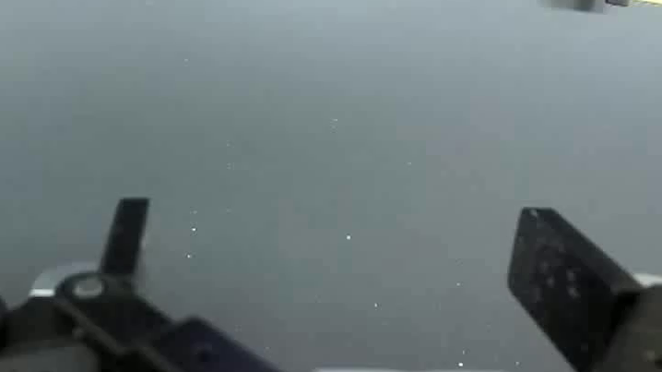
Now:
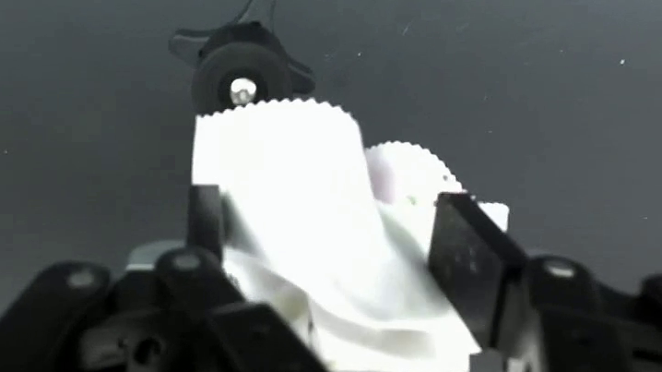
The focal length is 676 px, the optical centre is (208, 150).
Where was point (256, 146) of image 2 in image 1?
out of view
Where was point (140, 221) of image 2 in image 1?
out of view
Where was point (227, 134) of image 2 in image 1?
out of view
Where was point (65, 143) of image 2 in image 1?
out of view
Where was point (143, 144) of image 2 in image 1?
out of view
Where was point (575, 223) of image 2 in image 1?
out of view
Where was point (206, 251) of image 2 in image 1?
on the gripper
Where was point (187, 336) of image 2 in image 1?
on the gripper
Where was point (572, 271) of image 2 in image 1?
on the gripper
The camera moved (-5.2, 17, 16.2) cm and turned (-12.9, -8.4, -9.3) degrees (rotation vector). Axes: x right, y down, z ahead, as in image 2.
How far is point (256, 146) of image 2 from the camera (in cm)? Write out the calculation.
Same point in image 1: out of view, so can't triangulate
Estimated depth: about 16.3 cm
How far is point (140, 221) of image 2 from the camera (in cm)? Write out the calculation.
Same point in image 1: out of view, so can't triangulate
Estimated depth: about 43.9 cm
